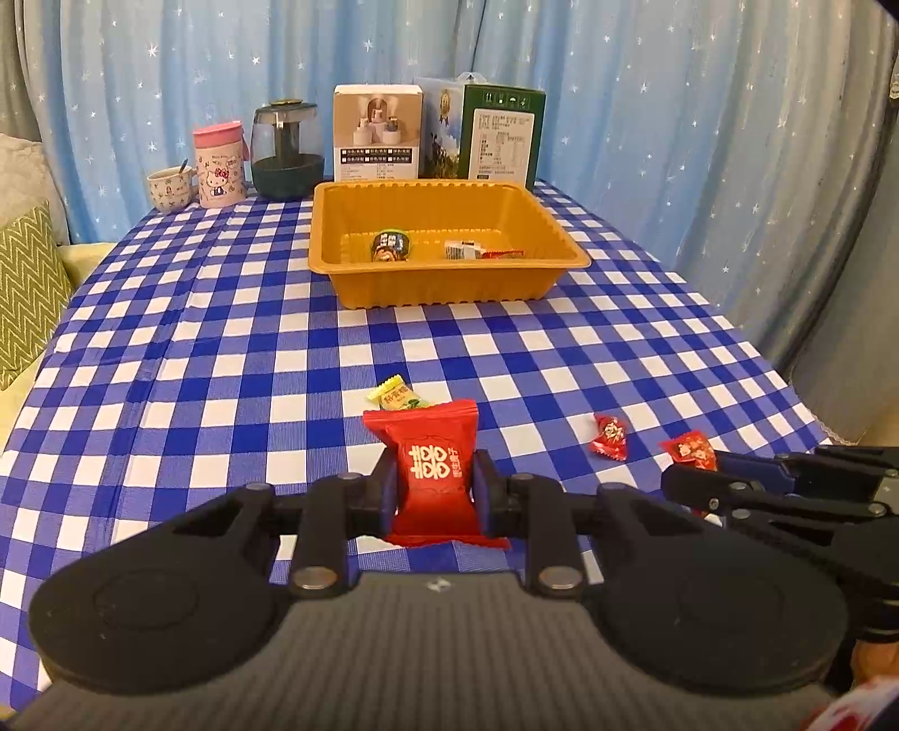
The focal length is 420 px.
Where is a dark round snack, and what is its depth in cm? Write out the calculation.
Location: (389, 247)
Opposite edges: (371, 246), (409, 246)
Span in the image = 409 - 371 = 38 px
Physical span: about 4.4 cm
Depth = focal length * physical span / span in the image = 420 * 4.4 / 38 = 48.6 cm
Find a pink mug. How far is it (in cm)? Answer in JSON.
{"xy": [219, 166], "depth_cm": 57.6}
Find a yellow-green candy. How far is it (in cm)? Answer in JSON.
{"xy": [394, 394], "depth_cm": 30.8}
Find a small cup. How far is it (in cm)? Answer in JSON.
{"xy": [169, 189], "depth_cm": 57.0}
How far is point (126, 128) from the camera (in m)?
0.782
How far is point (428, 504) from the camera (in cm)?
13.2
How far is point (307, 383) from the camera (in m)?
0.326
